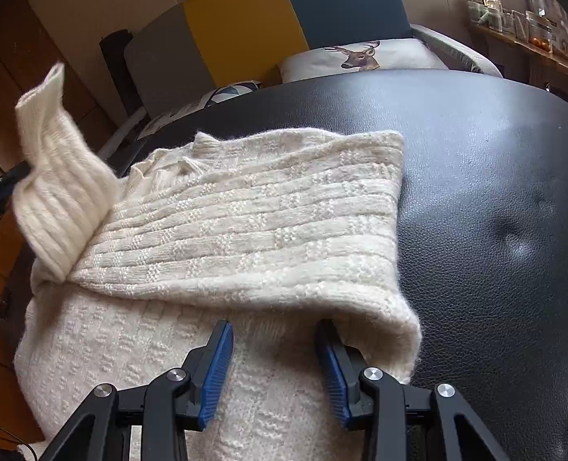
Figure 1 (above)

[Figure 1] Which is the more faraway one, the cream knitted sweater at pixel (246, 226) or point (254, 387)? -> the cream knitted sweater at pixel (246, 226)
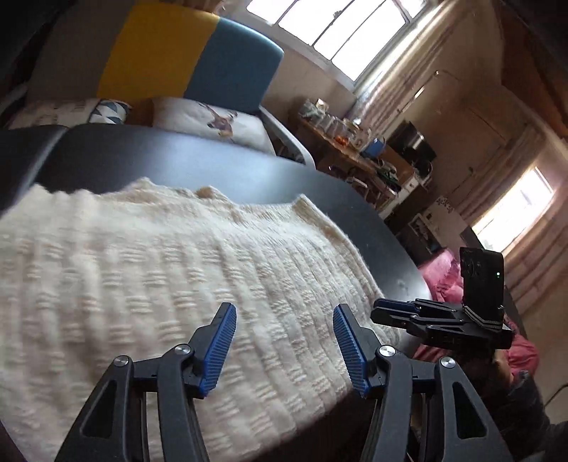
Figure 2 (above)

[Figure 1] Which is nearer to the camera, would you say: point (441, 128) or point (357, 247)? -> point (357, 247)
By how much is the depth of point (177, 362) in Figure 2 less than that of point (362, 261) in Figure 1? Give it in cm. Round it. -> 5 cm
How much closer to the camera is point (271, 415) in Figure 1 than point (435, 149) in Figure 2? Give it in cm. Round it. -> 210 cm
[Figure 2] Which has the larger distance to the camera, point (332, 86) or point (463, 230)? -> point (463, 230)
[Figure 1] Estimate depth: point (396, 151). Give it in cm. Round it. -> around 17 cm
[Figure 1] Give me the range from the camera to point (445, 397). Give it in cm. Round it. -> around 6 cm
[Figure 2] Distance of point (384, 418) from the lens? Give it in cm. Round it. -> around 4 cm
